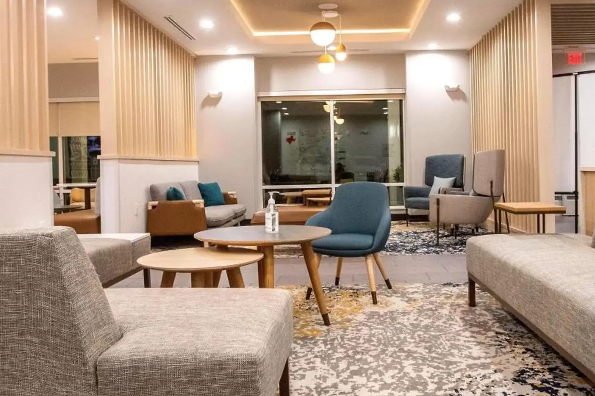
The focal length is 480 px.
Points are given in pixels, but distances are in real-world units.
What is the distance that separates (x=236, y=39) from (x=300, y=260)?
3917mm

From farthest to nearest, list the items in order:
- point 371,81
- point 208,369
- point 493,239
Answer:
point 371,81
point 493,239
point 208,369

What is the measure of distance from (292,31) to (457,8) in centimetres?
282

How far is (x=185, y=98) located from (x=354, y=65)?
9.62ft

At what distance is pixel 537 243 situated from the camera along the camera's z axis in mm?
2720

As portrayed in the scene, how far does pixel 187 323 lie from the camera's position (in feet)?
5.00

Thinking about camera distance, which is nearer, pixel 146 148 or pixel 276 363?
pixel 276 363

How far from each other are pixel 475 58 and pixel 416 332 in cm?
616

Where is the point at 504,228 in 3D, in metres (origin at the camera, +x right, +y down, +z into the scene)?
(2.83, 0.41, 6.25)

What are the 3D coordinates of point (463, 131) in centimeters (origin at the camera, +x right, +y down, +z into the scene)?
(290, -116, 792)

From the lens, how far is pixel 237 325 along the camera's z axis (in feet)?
4.92

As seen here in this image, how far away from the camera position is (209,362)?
4.22 feet

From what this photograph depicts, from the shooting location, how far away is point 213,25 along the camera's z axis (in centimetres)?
662

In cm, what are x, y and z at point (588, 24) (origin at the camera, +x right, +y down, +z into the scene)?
(381, -227, 578)

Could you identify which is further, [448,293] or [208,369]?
[448,293]

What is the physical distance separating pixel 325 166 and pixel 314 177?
0.99 ft

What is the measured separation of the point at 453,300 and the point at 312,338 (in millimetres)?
1167

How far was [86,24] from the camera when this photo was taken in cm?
681

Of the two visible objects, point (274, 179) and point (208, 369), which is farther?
point (274, 179)

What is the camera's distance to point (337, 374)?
2.20 m

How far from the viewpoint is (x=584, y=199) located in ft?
12.1

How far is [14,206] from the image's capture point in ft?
12.6

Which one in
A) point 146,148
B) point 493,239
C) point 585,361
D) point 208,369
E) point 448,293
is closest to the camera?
point 208,369
